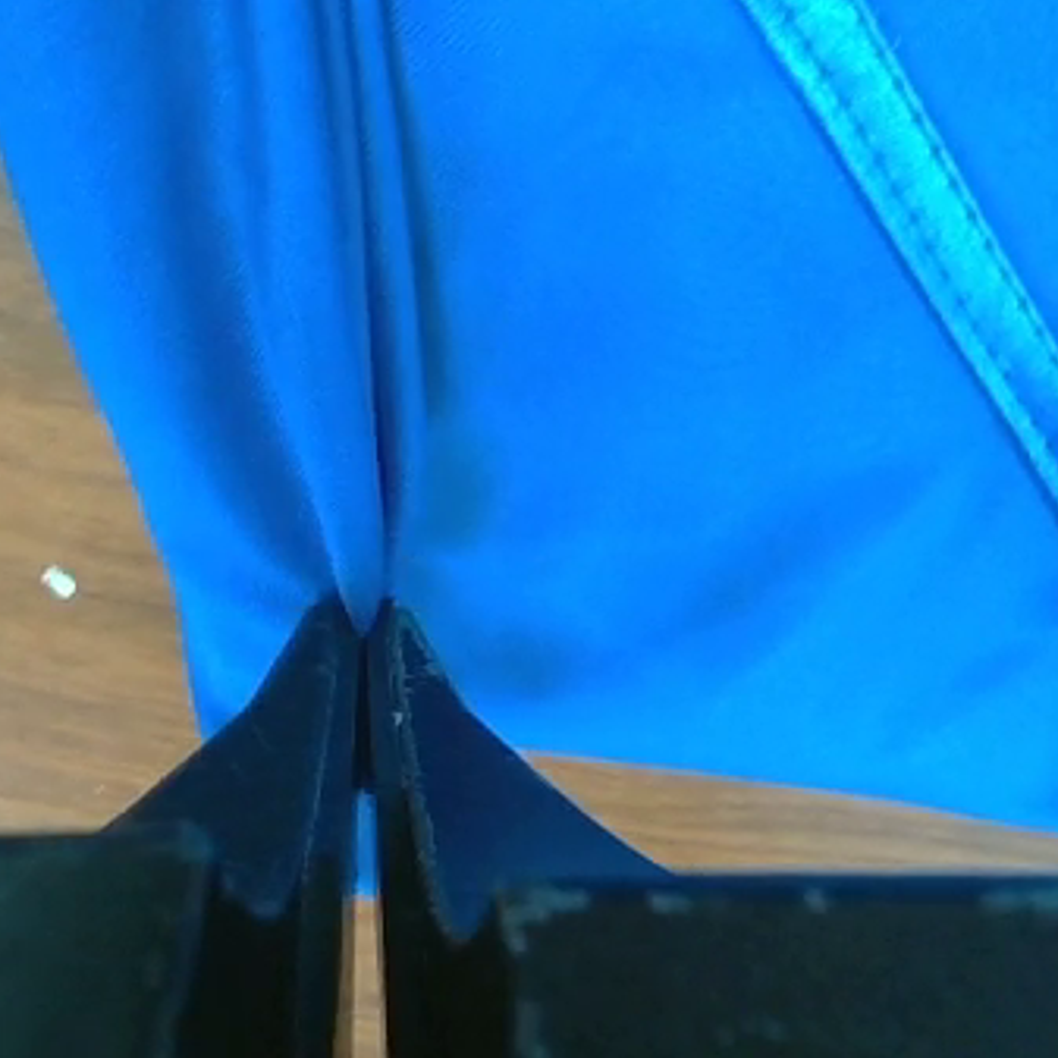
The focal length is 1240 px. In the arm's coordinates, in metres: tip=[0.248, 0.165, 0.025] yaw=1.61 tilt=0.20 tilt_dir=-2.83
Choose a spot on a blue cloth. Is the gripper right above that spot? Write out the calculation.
Blue cloth: at (704, 211)
Spot straight below the gripper: (371, 564)
Gap right in the image ≈ 0.035 m
Gap up in the image ≈ 0.050 m
Image right, in the arm's axes = (cos(yaw), sin(yaw)) = (cos(1.61), sin(1.61)) = (-0.039, 0.999)
Image up, in the arm's axes = (-sin(yaw), cos(yaw)) = (-0.999, -0.039)
Move = gap right × image right + gap up × image up = 0.035 × (-0.039, 0.999) + 0.050 × (-0.999, -0.039) = (-0.051, 0.033) m
New position = tip + move = (0.248, 0.165) + (-0.051, 0.033) = (0.197, 0.198) m
Length of the move = √((-0.051)² + 0.033²) = 0.061 m
Lined up (within 0.02 m)? 0.061 ≥ 0.02, so no
